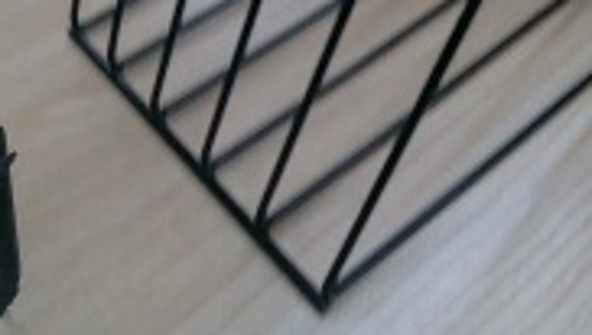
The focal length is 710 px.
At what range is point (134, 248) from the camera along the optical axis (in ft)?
0.777

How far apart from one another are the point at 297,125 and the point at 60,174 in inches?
3.63

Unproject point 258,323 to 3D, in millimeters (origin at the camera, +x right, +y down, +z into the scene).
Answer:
(-12, 48, 223)

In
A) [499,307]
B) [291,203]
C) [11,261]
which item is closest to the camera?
[11,261]

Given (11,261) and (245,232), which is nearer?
(11,261)

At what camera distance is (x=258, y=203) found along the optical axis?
0.809 ft

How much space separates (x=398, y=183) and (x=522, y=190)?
42 mm

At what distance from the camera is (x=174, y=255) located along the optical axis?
23.6 cm

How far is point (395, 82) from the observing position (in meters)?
0.275

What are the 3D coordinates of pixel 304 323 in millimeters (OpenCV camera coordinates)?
(2, 48, 223)

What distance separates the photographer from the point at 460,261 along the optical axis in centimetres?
23.3

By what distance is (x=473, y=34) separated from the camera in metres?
0.288

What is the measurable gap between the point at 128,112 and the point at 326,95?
7.7 centimetres

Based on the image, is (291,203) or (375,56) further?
(375,56)

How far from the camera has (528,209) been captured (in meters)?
0.243

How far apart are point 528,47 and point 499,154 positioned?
5.7 centimetres

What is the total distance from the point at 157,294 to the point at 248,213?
41 mm

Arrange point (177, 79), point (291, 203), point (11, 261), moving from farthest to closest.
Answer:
point (177, 79), point (291, 203), point (11, 261)

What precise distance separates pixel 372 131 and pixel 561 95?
72 millimetres

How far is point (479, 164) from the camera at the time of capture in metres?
0.250

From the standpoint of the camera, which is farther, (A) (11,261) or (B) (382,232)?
(B) (382,232)

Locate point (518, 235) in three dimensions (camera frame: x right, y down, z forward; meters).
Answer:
(0.072, 0.022, 0.237)

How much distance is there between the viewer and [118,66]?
0.915 ft
